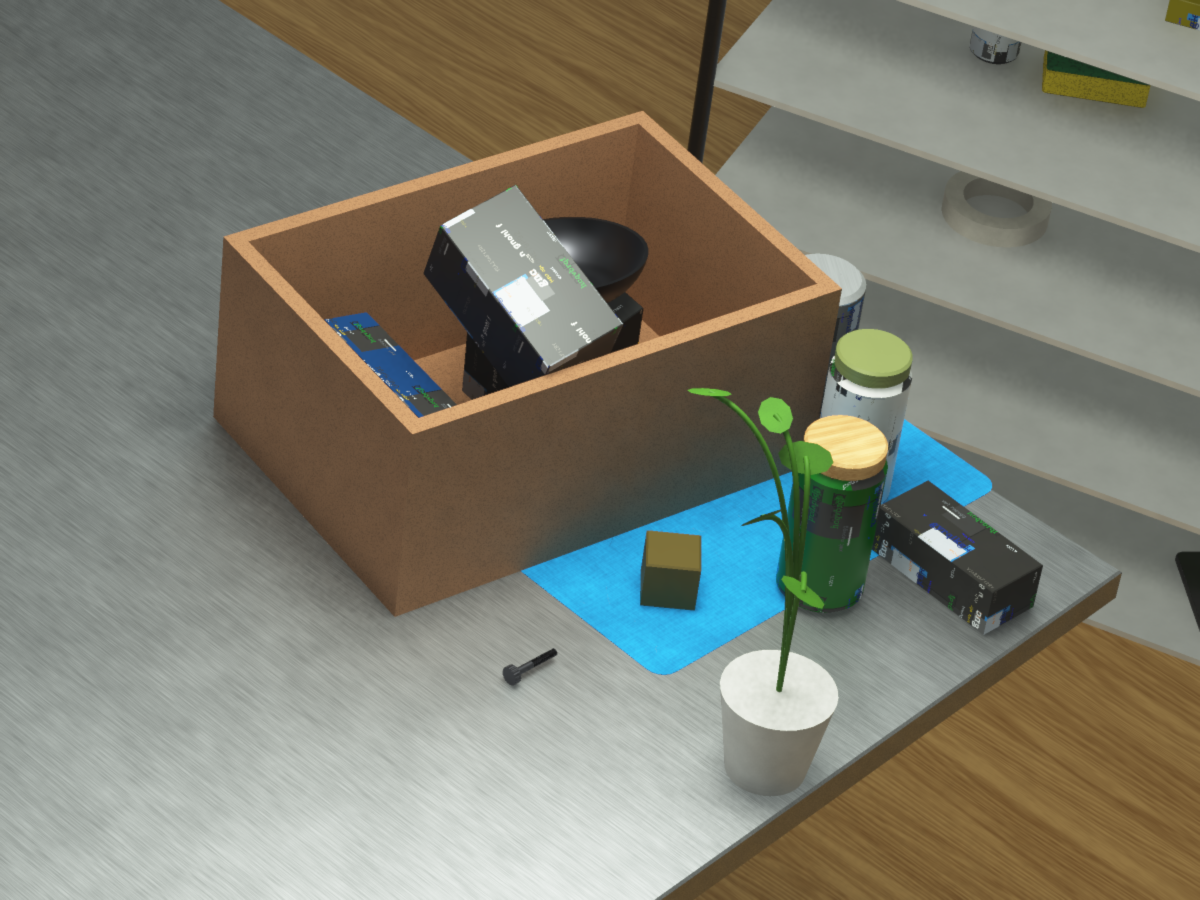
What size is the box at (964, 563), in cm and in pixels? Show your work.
Actual size ≈ 13.2 cm
Endpoints: (884, 503), (1026, 610)
Size in pixels = √((1026 − 884)² + (610 − 503)²) = 178 px
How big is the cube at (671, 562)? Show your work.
Actual size ≈ 5.4 cm
Endpoints: (667, 607), (674, 533)
Size in pixels = √((674 − 667)² + (607 − 533)²) = 74 px
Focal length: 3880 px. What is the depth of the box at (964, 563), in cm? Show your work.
Distance from the camera = focal length × actual size / size in pixels = 3880 × 13.2 / 178 = 287.7 cm
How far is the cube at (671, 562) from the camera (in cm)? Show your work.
Distance from the camera = focal length × actual size / size in pixels = 3880 × 5.4 / 74 = 283.1 cm
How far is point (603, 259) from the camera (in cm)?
296.5
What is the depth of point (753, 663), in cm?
269.9
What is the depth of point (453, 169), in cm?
295.8
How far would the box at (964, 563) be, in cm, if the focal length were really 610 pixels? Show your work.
Distance from the camera = focal length × actual size / size in pixels = 610 × 13.2 / 178 = 45.2 cm
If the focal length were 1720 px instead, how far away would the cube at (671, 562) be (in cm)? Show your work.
Distance from the camera = focal length × actual size / size in pixels = 1720 × 5.4 / 74 = 125.5 cm
